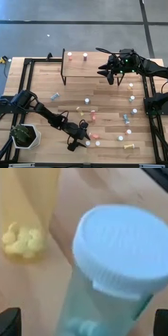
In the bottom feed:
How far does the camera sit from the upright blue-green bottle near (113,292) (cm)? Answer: The depth is 7.2 cm.
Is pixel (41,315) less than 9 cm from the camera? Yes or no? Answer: No
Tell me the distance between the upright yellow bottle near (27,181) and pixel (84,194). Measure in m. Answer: It's about 0.081 m.
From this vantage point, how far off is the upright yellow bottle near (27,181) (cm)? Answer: The upright yellow bottle near (27,181) sits about 11.5 cm away.
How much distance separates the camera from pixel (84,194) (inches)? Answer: About 7.6 in from the camera.
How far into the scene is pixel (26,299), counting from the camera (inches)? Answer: About 5.2 in.
